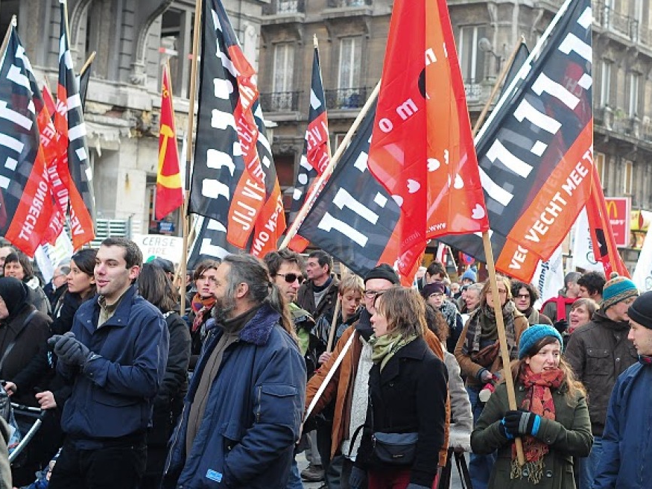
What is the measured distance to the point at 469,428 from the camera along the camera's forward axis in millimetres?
6587

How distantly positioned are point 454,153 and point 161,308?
199 cm

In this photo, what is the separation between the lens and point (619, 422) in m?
5.68

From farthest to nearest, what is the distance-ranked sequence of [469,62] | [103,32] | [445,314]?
[469,62] → [103,32] → [445,314]

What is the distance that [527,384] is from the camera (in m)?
6.27

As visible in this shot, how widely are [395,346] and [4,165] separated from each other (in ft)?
19.4

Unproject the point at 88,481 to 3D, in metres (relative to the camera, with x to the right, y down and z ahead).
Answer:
(-1.18, 1.18, 6.05)

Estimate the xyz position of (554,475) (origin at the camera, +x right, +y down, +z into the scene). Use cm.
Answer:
(116, 117, 613)

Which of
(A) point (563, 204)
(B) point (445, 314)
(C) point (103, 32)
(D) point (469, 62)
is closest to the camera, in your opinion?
(A) point (563, 204)

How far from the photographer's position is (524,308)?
33.2ft

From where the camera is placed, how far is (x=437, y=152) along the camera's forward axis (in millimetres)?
7162

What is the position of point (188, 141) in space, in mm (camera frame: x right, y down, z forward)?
(-1045, -787, 9282)

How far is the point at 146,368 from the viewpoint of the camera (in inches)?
237

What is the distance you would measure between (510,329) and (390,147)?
225 cm

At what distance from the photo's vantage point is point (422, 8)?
746 cm

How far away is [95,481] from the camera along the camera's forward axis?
603 centimetres

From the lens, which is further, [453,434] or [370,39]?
[370,39]

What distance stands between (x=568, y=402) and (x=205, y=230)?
17.6 ft

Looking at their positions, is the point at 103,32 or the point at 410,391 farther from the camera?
the point at 103,32

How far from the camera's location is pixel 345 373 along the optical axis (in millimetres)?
6668

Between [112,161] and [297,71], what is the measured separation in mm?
16926

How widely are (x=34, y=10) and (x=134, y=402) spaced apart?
18055 mm

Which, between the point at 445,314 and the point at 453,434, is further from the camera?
the point at 445,314
